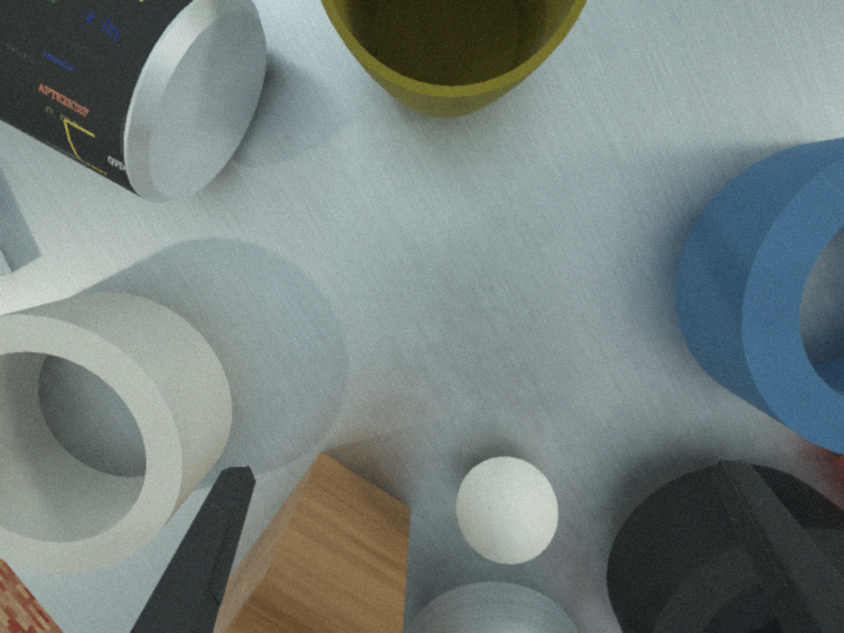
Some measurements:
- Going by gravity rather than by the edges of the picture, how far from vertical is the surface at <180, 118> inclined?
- 0°
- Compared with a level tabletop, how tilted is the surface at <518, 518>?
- 23°
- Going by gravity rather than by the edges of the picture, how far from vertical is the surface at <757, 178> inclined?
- 0°
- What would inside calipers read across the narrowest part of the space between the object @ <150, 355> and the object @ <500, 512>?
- 10.6 cm
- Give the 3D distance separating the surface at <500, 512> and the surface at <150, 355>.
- 14.5 cm
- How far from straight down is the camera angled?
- 12°
